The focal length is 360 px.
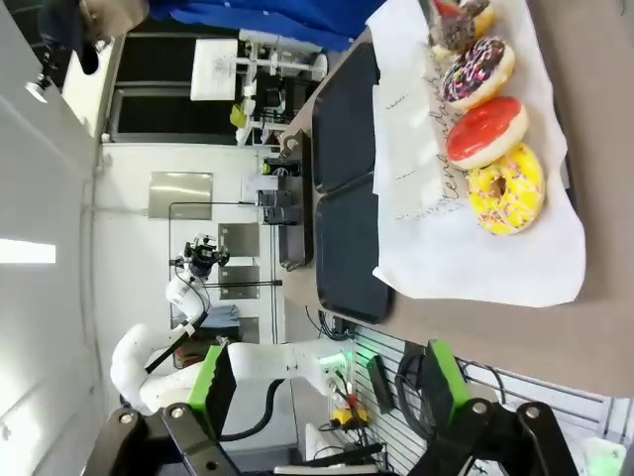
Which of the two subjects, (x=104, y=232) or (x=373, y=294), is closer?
(x=373, y=294)

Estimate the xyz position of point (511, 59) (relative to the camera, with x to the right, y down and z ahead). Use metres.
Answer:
(0.184, -0.175, 0.273)

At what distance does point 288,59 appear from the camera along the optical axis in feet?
10.145

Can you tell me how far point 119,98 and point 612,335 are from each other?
5213mm

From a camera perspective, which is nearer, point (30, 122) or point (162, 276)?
point (30, 122)

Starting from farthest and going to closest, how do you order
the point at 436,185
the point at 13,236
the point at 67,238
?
the point at 67,238 → the point at 13,236 → the point at 436,185

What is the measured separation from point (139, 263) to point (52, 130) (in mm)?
2004

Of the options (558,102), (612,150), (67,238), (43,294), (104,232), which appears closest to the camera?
(612,150)

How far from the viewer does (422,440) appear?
2.344 ft

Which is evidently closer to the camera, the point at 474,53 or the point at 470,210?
the point at 474,53

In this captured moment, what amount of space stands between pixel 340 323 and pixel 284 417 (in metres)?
4.166

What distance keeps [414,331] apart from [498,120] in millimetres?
338

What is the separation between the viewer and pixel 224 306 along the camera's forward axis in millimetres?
4615

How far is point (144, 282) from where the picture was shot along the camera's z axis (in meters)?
4.197

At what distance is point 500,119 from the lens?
0.927 feet

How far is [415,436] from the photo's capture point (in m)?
0.736

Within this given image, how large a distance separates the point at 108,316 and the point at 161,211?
154.0cm

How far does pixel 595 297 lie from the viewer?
9.62 inches

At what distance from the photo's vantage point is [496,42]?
28.5 cm

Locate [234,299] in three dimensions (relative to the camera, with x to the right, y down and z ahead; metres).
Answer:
(-1.108, 0.729, 4.642)

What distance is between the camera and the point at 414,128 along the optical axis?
0.422 metres

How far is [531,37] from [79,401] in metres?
4.501

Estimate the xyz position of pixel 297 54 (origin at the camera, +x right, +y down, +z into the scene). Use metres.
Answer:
(-0.192, -1.829, 3.106)
